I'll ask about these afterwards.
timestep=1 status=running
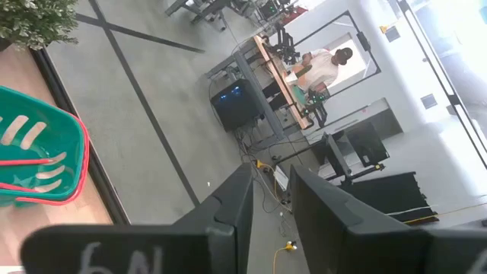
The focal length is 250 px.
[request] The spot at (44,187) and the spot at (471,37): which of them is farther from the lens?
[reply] spot at (471,37)
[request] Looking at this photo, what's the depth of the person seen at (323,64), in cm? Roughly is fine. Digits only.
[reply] 332
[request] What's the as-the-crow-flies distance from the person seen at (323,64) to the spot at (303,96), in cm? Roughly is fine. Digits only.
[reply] 53
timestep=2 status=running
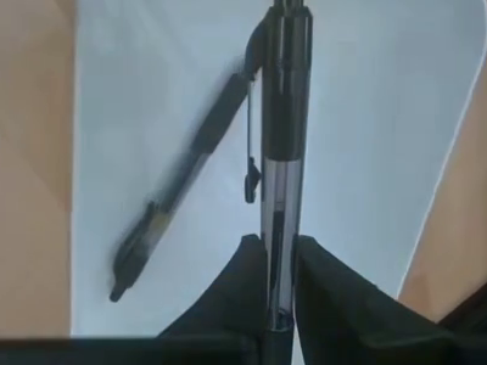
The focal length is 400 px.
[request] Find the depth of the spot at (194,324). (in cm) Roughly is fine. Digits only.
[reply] 6
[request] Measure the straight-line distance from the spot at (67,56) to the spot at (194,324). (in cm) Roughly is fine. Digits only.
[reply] 14
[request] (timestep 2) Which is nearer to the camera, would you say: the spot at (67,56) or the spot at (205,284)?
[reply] spot at (67,56)
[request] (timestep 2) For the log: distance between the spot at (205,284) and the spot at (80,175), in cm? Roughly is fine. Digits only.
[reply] 10
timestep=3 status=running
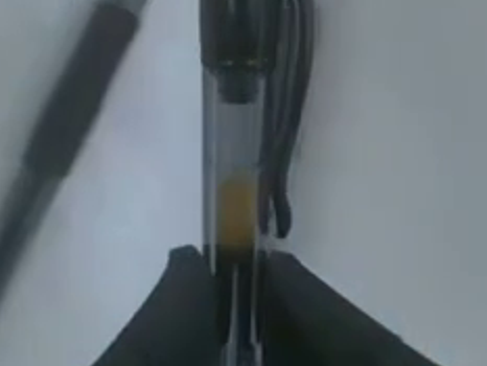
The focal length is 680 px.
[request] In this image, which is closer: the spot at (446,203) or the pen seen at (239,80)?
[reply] pen seen at (239,80)
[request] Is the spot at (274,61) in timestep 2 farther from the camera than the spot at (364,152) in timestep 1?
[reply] No.
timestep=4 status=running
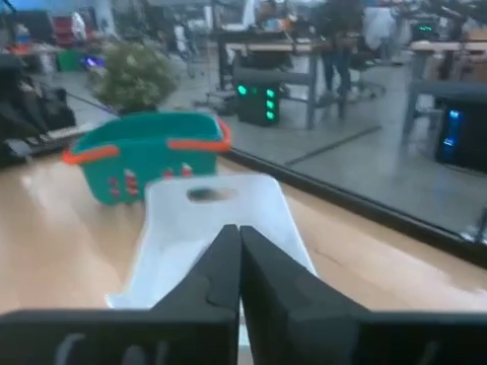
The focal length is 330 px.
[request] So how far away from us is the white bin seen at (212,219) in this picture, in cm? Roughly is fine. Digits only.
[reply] 39
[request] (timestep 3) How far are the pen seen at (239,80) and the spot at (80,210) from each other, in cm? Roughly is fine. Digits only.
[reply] 9
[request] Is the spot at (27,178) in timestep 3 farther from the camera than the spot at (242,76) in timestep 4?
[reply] No.
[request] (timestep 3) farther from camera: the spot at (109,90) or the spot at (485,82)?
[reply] spot at (485,82)
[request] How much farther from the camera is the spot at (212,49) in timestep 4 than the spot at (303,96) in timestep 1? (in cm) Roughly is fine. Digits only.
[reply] 93
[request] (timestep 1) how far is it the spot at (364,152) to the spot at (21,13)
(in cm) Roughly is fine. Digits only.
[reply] 343
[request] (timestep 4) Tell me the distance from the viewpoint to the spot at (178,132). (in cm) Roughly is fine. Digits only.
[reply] 58
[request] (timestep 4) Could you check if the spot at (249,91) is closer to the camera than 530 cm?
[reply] Yes.
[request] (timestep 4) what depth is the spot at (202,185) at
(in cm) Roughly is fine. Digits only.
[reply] 37
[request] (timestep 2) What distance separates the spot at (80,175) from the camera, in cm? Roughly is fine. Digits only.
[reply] 18
